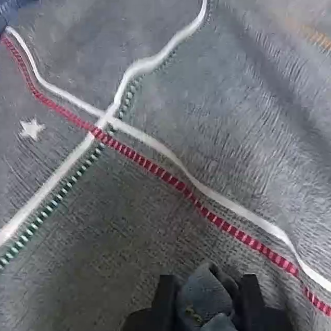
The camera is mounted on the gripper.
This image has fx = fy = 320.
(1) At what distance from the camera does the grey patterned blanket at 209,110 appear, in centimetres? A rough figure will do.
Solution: 19
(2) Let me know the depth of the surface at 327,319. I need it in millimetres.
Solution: 118
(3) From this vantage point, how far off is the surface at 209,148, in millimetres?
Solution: 173
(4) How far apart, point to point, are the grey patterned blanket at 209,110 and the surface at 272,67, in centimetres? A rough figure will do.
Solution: 6
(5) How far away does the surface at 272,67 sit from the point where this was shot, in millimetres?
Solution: 202
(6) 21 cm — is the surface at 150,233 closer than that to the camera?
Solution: Yep.
